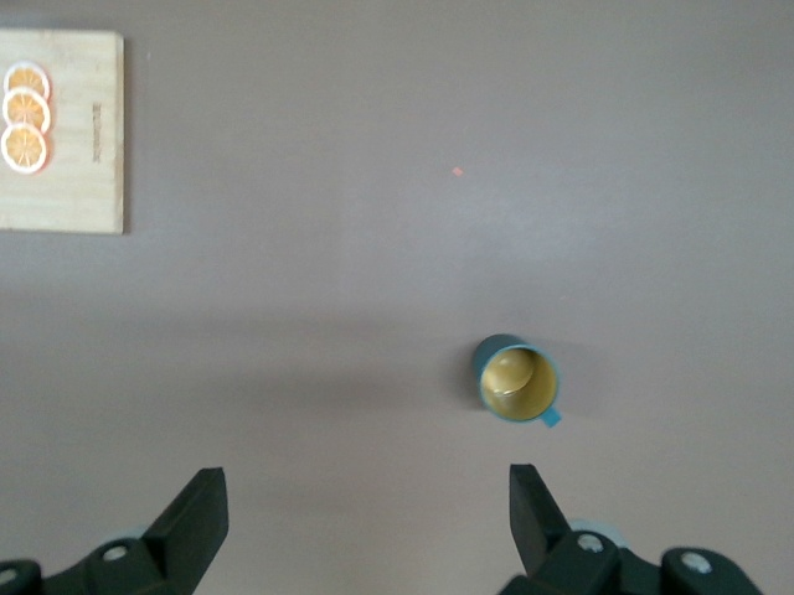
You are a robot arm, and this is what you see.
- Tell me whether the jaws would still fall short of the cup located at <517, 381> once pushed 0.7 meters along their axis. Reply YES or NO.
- NO
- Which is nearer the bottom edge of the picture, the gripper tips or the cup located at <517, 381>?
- the gripper tips
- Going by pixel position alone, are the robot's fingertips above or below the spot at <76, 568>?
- above
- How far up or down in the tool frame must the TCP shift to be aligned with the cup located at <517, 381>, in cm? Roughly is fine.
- 9 centimeters down
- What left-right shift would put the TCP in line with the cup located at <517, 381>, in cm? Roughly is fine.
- 16 centimeters right
